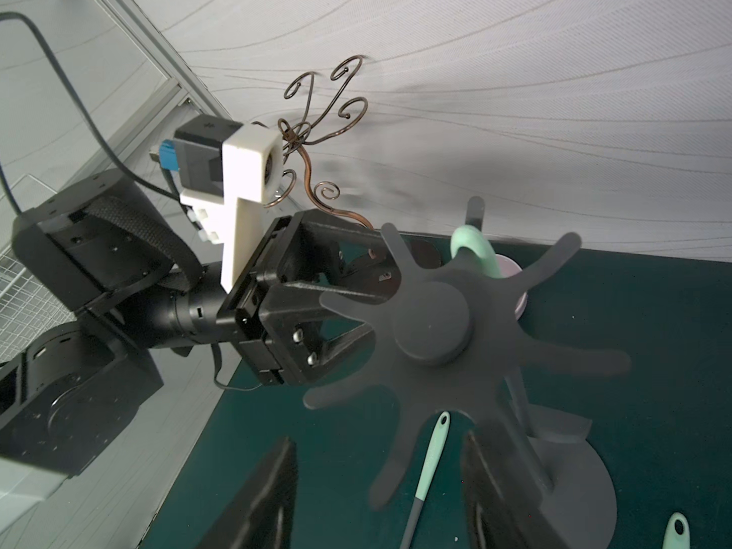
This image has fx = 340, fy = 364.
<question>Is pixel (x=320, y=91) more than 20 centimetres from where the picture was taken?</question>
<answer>Yes.</answer>
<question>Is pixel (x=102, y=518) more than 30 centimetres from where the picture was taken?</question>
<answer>Yes.</answer>
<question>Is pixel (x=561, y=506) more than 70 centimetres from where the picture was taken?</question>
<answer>No.</answer>
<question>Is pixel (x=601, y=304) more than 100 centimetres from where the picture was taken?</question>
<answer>No.</answer>
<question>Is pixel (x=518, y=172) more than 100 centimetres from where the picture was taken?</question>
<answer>No.</answer>
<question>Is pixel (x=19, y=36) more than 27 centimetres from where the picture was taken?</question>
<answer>Yes.</answer>
